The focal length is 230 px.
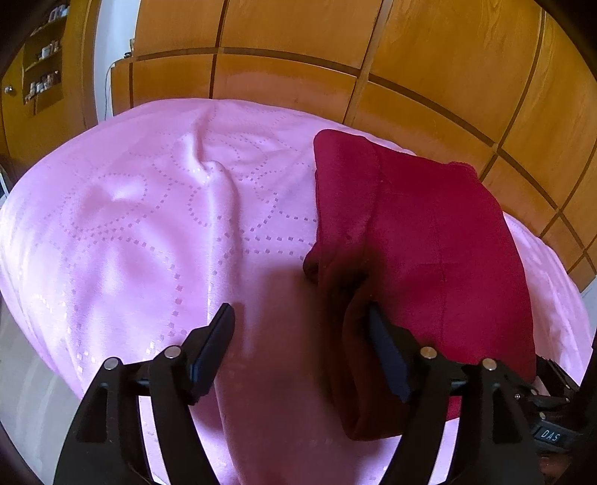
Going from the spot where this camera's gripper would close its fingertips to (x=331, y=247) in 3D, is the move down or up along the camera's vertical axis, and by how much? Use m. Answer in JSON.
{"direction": "up", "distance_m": 0.035}

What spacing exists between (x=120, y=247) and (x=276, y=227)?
13.8 cm

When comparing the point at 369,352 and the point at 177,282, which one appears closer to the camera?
the point at 369,352

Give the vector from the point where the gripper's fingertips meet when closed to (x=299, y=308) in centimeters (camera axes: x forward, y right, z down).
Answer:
(1.7, 0.2, 0.5)

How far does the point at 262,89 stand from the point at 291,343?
21.36 inches

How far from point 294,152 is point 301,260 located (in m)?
0.197

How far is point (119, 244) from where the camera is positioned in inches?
5.99

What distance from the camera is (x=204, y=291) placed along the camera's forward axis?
0.142 meters

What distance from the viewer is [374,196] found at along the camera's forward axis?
160 mm

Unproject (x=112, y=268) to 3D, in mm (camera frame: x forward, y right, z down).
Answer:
(138, -146, 16)

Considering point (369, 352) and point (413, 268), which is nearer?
point (369, 352)

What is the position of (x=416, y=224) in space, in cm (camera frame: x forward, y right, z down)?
(15.0, 8.8, -1.7)

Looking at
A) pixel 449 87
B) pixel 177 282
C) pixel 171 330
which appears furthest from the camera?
pixel 449 87

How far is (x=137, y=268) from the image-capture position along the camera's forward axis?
5.66 inches

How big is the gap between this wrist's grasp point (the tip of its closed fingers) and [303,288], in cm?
2.9

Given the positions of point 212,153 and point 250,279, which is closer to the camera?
point 250,279

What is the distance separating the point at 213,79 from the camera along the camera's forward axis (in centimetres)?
44.3

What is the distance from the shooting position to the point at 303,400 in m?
0.109

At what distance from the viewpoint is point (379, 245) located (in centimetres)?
13.9

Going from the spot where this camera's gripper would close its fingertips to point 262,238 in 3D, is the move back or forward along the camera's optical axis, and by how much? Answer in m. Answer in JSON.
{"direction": "forward", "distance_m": 0.049}

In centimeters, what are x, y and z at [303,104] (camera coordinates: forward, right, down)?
(45.3, 1.7, -32.9)

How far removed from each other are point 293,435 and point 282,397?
25 mm

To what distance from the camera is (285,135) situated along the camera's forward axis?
343mm

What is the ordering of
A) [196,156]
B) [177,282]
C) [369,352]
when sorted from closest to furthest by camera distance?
[369,352] < [177,282] < [196,156]

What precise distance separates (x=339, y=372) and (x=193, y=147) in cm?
27.5

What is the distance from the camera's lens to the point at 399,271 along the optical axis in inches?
5.09

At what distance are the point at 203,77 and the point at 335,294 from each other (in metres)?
0.628
